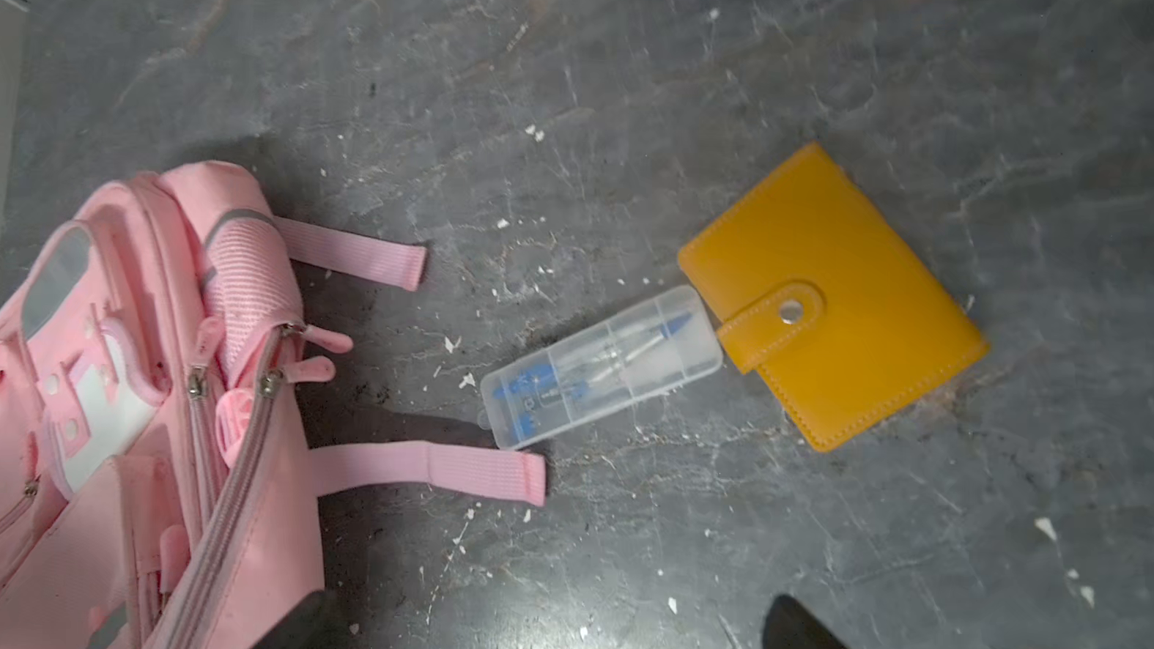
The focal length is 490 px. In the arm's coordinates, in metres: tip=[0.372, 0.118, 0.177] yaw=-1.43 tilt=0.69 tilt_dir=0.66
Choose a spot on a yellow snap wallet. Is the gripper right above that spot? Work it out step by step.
Yellow snap wallet: pixel (842, 321)
Spot straight below the gripper: (673, 481)
Gap right in the picture: about 0.076 m
Gap up in the picture: about 0.069 m
Picture right, in the arm's axes = (cos(yaw), sin(yaw)) = (cos(-1.43), sin(-1.43)) = (0.140, -0.990)
Picture up, in the arm's axes = (-sin(yaw), cos(yaw)) = (0.990, 0.140)
Move = gap right * picture right + gap up * picture up = 0.076 * (0.140, -0.990) + 0.069 * (0.990, 0.140) = (0.079, -0.066) m
Target = tip + move = (0.372, 0.118) + (0.079, -0.066) = (0.451, 0.052) m
Length of the move = sqrt(0.079^2 + (-0.066)^2) = 0.103 m
Lined up (within 0.02 m)? 0.103 >= 0.02, so no
